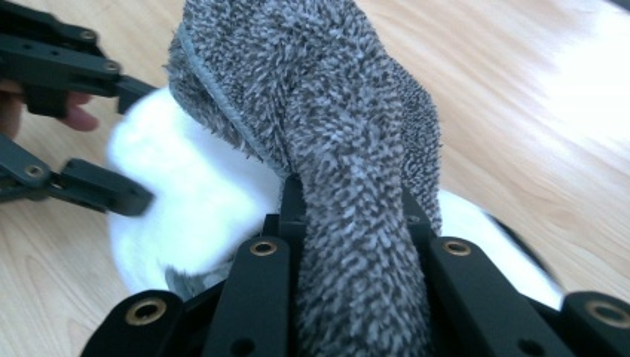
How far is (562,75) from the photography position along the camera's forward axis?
0.254m

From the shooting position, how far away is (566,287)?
20.5cm

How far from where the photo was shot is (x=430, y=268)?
0.072 metres

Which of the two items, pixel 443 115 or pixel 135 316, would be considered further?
pixel 443 115

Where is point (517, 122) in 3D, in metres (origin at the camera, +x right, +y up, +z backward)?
(0.154, 0.042, -0.243)

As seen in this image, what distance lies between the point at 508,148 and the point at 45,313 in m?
0.343

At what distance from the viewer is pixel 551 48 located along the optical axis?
263 mm

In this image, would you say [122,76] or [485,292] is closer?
[485,292]

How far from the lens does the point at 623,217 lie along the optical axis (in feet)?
0.712

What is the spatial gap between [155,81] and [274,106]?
227 millimetres

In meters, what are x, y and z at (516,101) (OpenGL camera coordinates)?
(0.156, 0.059, -0.248)

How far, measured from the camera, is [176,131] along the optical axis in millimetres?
134

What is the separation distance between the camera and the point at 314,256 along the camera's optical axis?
7.2cm

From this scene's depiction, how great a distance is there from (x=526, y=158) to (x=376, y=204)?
214 mm

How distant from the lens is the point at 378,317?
0.061m

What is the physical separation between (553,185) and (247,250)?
0.240m

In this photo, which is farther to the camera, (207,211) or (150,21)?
(150,21)

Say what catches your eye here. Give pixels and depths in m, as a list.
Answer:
- limp grey cloth [335, 112]: 0.084 m
